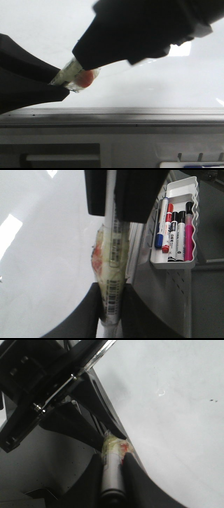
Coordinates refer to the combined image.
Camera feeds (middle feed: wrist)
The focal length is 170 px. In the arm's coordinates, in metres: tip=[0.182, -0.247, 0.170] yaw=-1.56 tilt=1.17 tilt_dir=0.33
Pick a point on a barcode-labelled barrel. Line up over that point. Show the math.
Barcode-labelled barrel: pixel (114, 275)
Where the gripper would land: (111, 296)
Error right in the picture ≈ 0.018 m
Error up in the picture ≈ -0.002 m
Picture right, in the arm's axes = (cos(yaw), sin(yaw)) = (cos(-1.56), sin(-1.56)) = (0.011, -1.000)
Picture up, in the arm's axes = (-sin(yaw), cos(yaw)) = (1.000, 0.011)
Move = error right × picture right + error up × picture up = 0.018 × (0.011, -1.000) + (-0.002) × (1.000, 0.011) = (-0.002, -0.018) m
Goal = tip + move = (0.182, -0.247) + (-0.002, -0.018) = (0.180, -0.265) m
Length of the move = √((-0.002)² + (-0.018)²) = 0.018 m
Already lined up (within 0.02 m)? 0.018 < 0.02, so yes
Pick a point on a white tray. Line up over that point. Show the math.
White tray: pixel (173, 265)
Where the gripper would land: (111, 296)
Error right in the picture ≈ 0.000 m
Error up in the picture ≈ 0.147 m
Picture right, in the arm's axes = (cos(yaw), sin(yaw)) = (cos(-1.56), sin(-1.56)) = (0.011, -1.000)
Picture up, in the arm's axes = (-sin(yaw), cos(yaw)) = (1.000, 0.011)
Move = error right × picture right + error up × picture up = 0.000 × (0.011, -1.000) + 0.147 × (1.000, 0.011) = (0.147, 0.002) m
Goal = tip + move = (0.182, -0.247) + (0.147, 0.002) = (0.329, -0.245) m
Length of the move = √(0.147² + 0.002²) = 0.147 m
Already lined up (within 0.02 m)? 0.147 ≥ 0.02, so no
